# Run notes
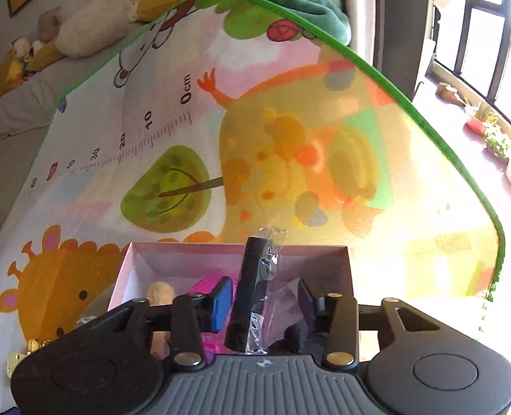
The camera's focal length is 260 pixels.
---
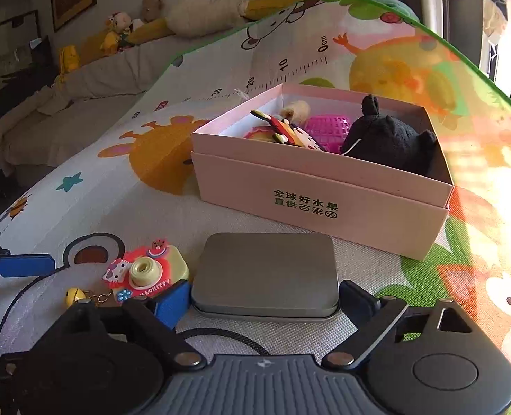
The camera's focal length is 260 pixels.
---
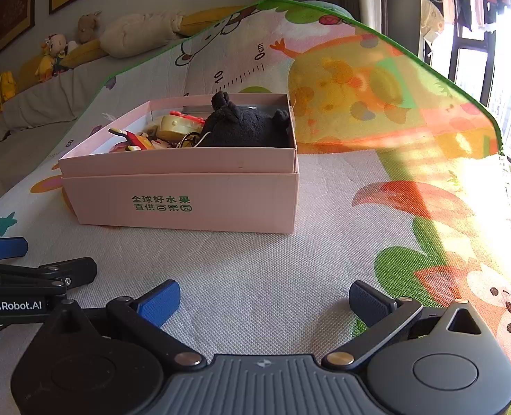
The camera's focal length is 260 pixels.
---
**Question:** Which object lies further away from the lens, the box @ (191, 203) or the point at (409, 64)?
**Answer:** the point at (409, 64)

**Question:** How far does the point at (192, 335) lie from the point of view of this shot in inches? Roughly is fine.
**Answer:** about 5 in

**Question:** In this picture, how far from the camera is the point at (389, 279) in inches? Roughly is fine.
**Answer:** about 6 in

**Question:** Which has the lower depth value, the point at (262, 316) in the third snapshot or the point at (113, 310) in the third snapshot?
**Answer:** the point at (113, 310) in the third snapshot

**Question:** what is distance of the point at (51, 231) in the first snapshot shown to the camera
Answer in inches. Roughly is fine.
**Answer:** about 13 in

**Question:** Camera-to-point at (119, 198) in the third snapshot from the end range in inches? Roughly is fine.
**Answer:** about 15 in

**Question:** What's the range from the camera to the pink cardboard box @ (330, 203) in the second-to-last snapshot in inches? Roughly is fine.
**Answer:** about 7 in

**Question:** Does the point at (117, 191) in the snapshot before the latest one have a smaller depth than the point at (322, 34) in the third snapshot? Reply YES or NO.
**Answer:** YES

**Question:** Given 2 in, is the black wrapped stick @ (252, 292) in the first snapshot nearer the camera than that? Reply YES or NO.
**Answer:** NO

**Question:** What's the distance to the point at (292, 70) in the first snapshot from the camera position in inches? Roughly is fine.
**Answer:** about 10 in

